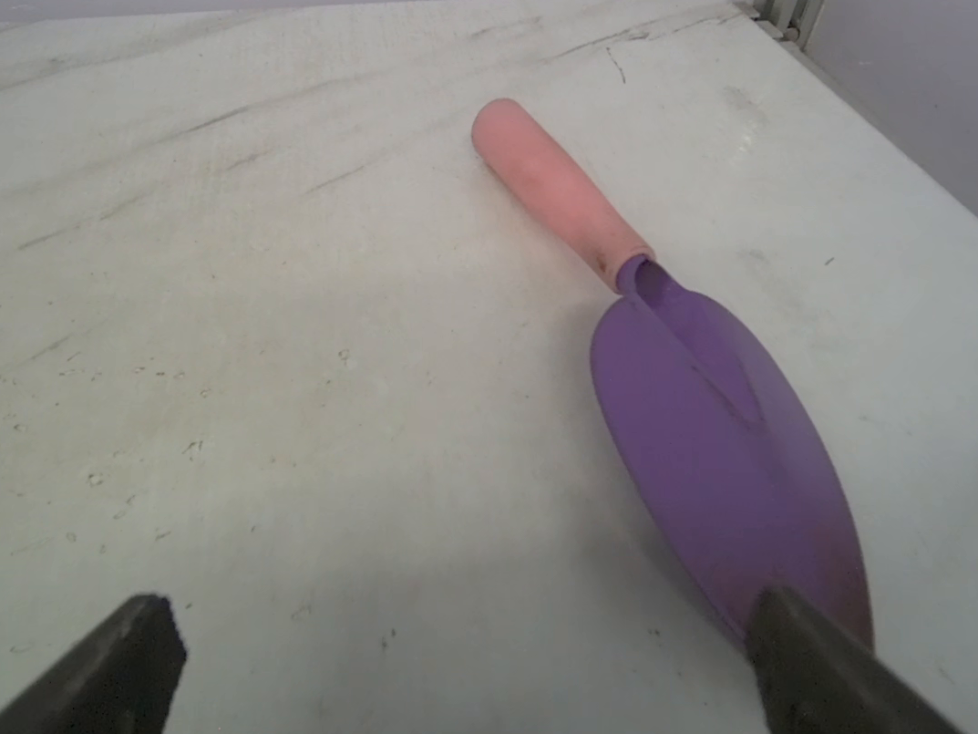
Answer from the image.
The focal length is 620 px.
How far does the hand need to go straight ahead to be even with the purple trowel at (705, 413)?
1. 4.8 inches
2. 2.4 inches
2.
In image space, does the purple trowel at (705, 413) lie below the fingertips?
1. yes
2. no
2.
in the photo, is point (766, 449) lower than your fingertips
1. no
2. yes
1.
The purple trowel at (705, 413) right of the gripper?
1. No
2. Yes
2.
